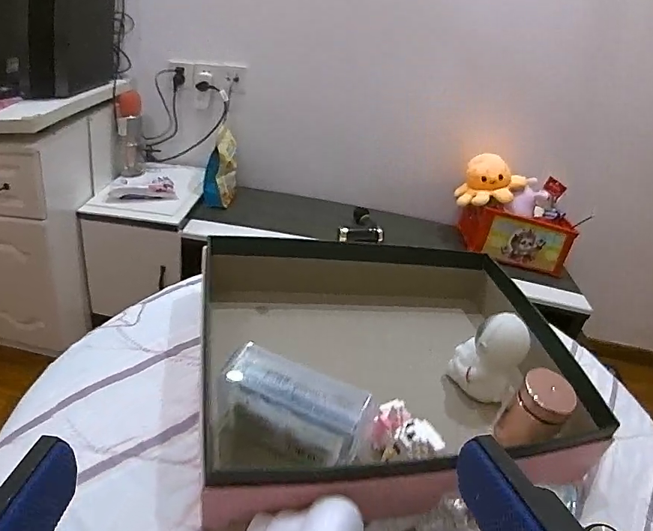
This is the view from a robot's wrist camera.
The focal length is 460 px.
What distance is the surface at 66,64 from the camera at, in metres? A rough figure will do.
Approximately 0.98m
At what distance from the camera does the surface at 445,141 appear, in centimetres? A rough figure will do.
Approximately 137cm
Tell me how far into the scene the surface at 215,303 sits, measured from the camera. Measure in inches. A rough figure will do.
Approximately 15in
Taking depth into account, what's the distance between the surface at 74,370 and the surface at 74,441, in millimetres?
Approximately 69mm
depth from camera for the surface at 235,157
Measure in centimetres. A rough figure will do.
Approximately 131cm
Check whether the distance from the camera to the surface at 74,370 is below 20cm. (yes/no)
No
